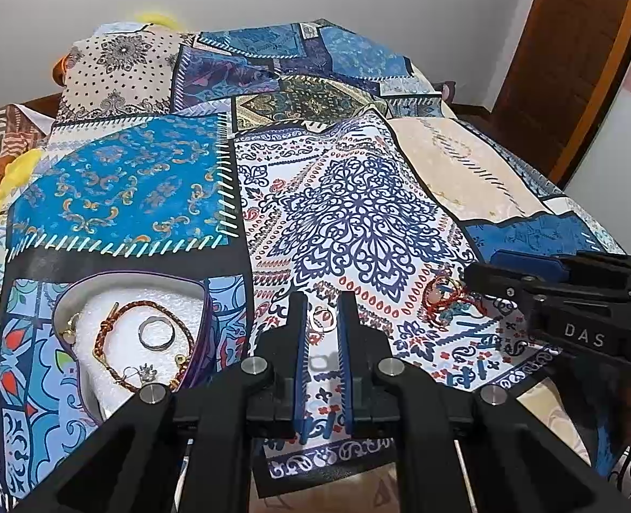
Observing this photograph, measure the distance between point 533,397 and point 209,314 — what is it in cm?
17.7

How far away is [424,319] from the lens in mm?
182

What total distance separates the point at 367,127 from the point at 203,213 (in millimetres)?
175

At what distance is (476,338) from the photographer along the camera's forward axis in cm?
16.7

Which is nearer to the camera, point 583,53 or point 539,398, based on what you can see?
point 539,398

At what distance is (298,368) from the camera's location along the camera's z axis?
86 millimetres

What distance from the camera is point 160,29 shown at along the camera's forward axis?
20.87 inches

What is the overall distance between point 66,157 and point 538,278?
1.336 feet

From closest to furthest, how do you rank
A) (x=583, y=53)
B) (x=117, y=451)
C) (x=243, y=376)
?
(x=117, y=451), (x=243, y=376), (x=583, y=53)

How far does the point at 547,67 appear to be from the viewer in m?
1.352

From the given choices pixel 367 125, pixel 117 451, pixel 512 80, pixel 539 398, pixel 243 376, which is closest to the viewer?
pixel 117 451

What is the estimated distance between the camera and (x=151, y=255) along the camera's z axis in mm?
233

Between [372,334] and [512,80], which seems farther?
[512,80]

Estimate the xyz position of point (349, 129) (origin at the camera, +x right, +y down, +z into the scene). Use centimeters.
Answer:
(3.4, -12.7, 31.4)

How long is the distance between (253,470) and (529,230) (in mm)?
284

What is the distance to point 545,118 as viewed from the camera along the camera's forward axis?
1.475m

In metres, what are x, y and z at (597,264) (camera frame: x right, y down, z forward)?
(0.177, 0.011, 0.154)

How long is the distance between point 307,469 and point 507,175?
0.363m

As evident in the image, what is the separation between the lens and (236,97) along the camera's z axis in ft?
1.431

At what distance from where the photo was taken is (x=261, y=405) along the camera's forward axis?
74 mm

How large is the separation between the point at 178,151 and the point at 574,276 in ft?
1.182

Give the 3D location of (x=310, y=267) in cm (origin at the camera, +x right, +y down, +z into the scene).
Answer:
(-0.3, 0.6, 19.4)
